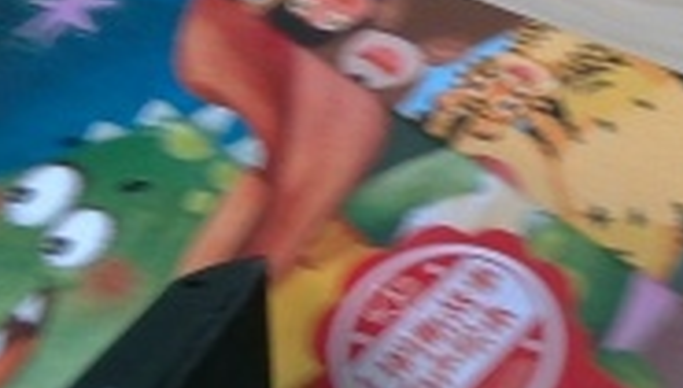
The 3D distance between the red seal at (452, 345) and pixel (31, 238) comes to 8 cm.
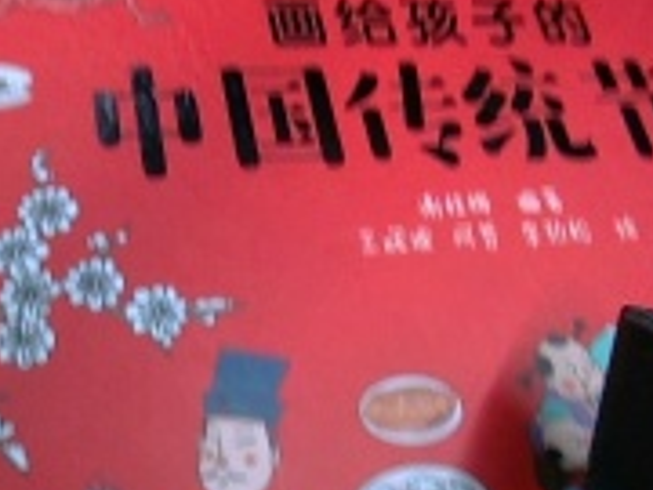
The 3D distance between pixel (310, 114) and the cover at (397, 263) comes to 2 cm.
